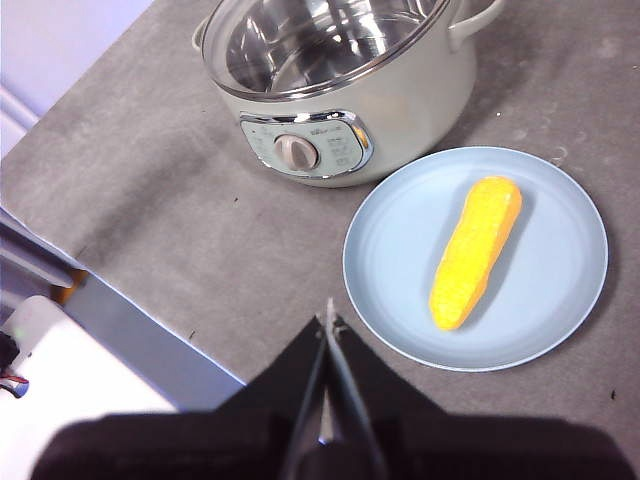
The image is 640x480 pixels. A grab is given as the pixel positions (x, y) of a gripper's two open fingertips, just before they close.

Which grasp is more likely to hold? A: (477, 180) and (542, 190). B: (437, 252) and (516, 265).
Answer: B

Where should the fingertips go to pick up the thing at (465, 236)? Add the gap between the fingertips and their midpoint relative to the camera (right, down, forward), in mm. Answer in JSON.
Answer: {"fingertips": [[440, 250], [509, 272]], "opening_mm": 57, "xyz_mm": [118, 19, 367]}

